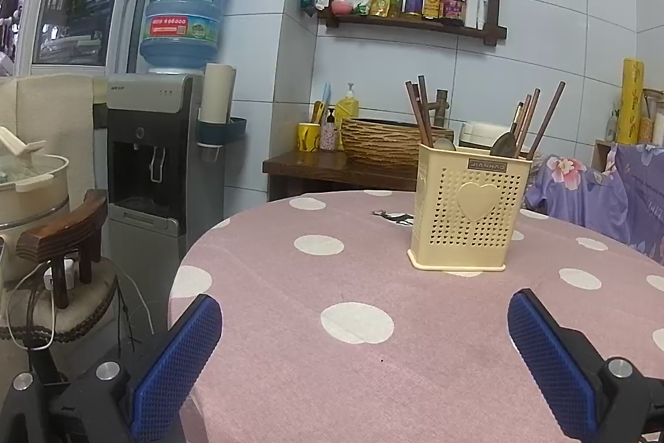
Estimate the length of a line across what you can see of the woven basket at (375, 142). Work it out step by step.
Real span ≈ 13.3 cm
Opposite edges: (378, 164), (381, 120)
Span in pixels = √((381 - 378)² + (164 - 120)²) = 44 px
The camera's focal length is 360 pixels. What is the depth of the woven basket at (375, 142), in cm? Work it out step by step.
Distance from the camera = focal length × real span / span in pixels = 360 × 13.3 / 44 = 108.8 cm
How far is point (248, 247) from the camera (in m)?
0.46
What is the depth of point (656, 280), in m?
0.43
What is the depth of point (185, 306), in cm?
30.0
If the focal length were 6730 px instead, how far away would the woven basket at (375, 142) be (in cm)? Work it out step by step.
Distance from the camera = focal length × real span / span in pixels = 6730 × 13.3 / 44 = 2034.3 cm
